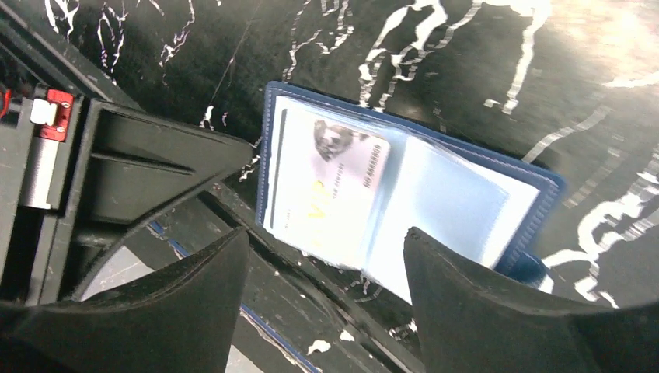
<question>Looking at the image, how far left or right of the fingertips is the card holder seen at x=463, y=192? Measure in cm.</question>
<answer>right 7</answer>
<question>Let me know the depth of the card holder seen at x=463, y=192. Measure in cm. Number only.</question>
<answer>16</answer>
